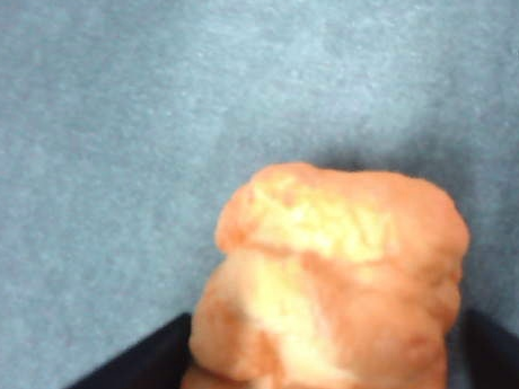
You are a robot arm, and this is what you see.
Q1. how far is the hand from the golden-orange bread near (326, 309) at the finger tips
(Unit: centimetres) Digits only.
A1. 3.1

